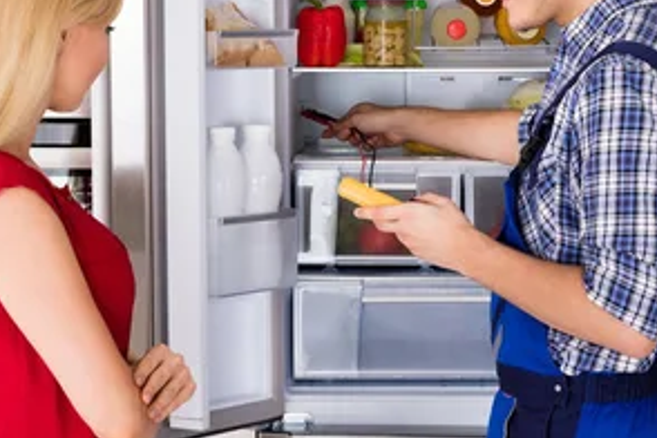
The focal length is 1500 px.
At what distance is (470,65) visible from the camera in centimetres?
285

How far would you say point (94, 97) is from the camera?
8.84ft

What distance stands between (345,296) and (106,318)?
122cm

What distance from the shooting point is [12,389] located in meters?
1.61

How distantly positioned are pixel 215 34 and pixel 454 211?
64 centimetres

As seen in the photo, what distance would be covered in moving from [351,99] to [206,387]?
2.73ft

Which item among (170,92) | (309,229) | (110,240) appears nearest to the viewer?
(110,240)

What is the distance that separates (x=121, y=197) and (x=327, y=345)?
633 mm

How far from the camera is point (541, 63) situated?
2.80 m

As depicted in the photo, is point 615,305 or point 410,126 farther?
point 410,126

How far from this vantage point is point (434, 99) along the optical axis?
3.05 m

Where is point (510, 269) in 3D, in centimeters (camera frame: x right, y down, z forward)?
(23, 6, 190)

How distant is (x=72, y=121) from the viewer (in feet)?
9.26

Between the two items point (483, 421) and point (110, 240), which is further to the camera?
point (483, 421)

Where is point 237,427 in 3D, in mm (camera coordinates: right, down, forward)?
(-156, 361, 2621)

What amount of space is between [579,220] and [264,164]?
750 mm

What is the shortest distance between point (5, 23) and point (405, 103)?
1.54 m

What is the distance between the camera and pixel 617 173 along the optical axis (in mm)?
1824

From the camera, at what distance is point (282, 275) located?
101 inches

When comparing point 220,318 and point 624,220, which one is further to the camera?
point 220,318

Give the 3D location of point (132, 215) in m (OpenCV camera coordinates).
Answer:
(-0.32, -0.01, 2.43)

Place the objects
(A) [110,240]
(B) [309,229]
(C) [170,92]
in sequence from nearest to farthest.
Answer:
(A) [110,240]
(C) [170,92]
(B) [309,229]

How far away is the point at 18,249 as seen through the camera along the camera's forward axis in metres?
1.53
